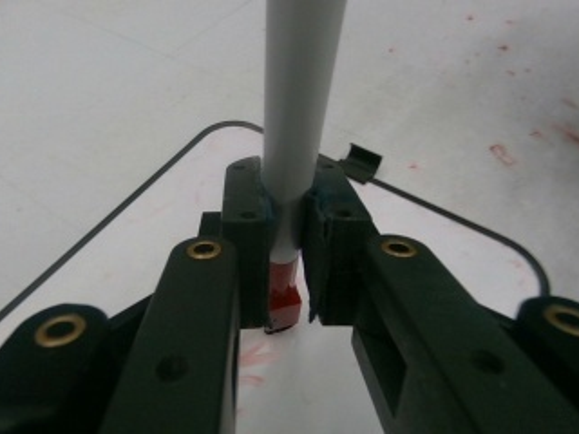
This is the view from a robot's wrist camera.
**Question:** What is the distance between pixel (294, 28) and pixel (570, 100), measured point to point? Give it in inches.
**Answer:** about 9.1 inches

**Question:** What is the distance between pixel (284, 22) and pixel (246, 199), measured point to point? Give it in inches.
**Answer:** about 1.5 inches

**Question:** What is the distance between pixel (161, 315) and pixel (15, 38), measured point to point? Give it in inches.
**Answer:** about 10.8 inches

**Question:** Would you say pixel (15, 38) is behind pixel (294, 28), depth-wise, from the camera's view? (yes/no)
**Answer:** yes

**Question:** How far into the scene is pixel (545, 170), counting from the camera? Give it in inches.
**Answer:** about 7.8 inches

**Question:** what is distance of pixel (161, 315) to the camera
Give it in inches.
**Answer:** about 2.3 inches

